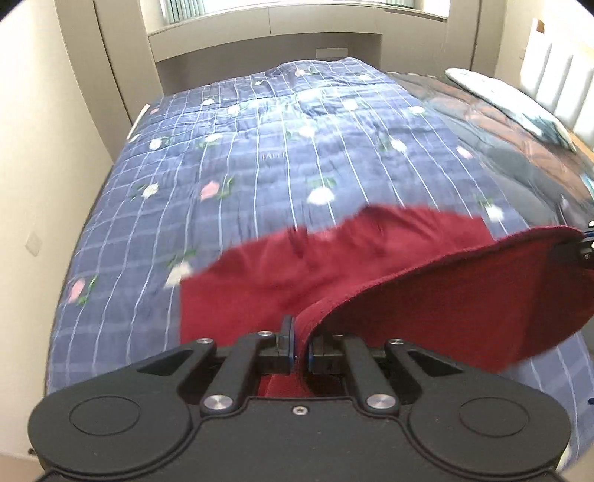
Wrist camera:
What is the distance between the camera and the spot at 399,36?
125.1 centimetres
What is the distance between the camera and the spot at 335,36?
162.2 centimetres
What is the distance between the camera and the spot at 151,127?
80.1 centimetres
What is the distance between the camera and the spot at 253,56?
162.5 centimetres
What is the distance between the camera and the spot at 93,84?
112.3 centimetres
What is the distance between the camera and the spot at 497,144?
69.1 centimetres
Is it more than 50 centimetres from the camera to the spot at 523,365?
no
